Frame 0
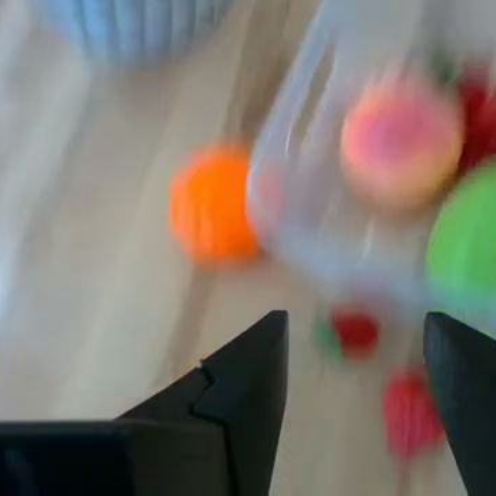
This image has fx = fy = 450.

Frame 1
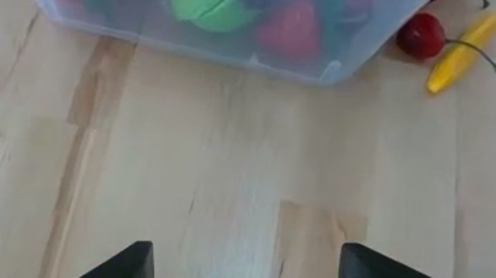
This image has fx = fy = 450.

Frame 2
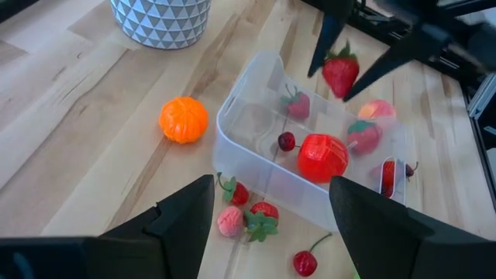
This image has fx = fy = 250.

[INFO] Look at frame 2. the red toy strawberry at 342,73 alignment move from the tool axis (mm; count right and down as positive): [71, -37]
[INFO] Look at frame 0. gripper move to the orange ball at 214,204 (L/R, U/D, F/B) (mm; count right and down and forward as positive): [-55, -9, 94]
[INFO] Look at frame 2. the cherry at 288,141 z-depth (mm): 311
